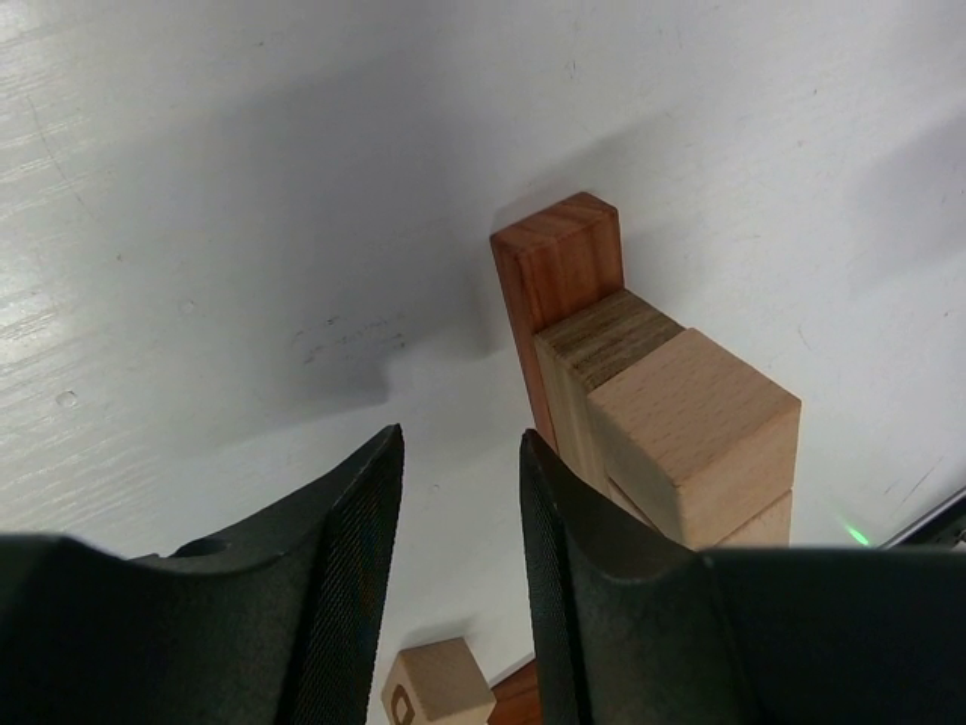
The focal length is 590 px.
Question: What's the approach-axis offset to the reddish-brown block located at 556,281 from the fingertips, in metres? Round it. Tell me briefly.
Answer: The axial distance from the jaws to the reddish-brown block located at 556,281 is 0.03 metres.

Question: I'm aiming for the reddish-brown block located at 556,281: left or right from here? Tell me briefly.
Answer: The lateral correction needed for the reddish-brown block located at 556,281 is to the right.

